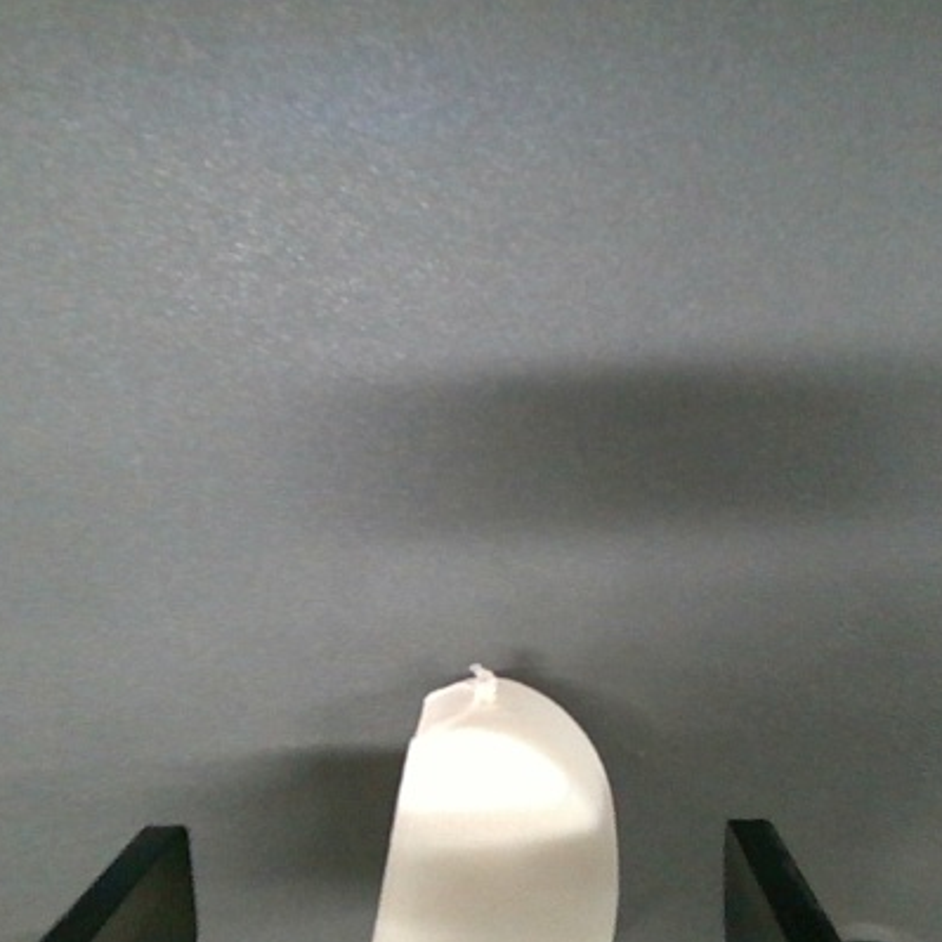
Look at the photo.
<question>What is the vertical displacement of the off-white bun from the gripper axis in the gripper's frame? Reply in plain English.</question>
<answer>Looking through the wrist camera, the vertical separation between the gripper's forward line and the off-white bun is 0.6cm up.</answer>
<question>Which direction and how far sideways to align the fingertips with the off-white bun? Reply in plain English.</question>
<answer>To line the gripper up with the off-white bun, it needs to move 0.6cm to the right.</answer>
